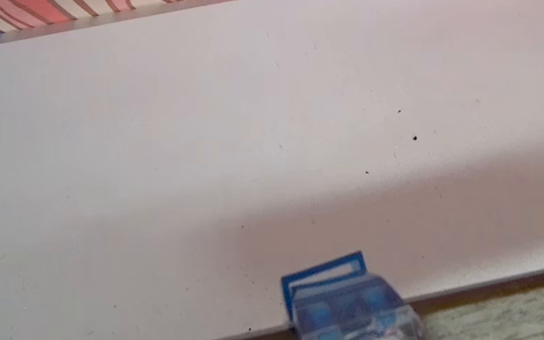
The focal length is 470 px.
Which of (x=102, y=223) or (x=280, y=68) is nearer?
(x=102, y=223)

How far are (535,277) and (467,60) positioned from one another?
306 millimetres

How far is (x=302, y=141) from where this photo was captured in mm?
356

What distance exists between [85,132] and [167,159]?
0.068 meters

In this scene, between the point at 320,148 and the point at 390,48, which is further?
the point at 390,48

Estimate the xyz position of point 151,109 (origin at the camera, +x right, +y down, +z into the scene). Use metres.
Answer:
(-0.087, -0.045, 0.389)

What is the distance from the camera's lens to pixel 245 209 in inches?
13.05

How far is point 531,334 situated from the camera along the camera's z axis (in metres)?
0.113

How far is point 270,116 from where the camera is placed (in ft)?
1.223

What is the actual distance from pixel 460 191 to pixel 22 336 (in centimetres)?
27.4

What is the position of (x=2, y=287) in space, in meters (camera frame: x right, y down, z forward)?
(-0.150, 0.062, 0.324)

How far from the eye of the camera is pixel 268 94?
15.15 inches

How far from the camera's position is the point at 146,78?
0.408m

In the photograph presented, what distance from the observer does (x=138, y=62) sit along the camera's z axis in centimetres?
41.9

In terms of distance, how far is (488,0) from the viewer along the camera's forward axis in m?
0.422

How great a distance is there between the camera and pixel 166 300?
0.305 m

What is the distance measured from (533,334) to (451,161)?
9.13 inches

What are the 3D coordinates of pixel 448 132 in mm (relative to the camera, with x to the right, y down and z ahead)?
(137, -27, 344)

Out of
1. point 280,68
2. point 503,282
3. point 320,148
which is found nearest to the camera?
point 503,282

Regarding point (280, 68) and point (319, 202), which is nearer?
point (319, 202)

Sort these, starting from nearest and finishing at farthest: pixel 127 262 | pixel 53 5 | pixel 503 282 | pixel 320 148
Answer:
1. pixel 503 282
2. pixel 127 262
3. pixel 320 148
4. pixel 53 5

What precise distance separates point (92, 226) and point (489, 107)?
11.67 inches

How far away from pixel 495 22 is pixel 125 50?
0.333 m
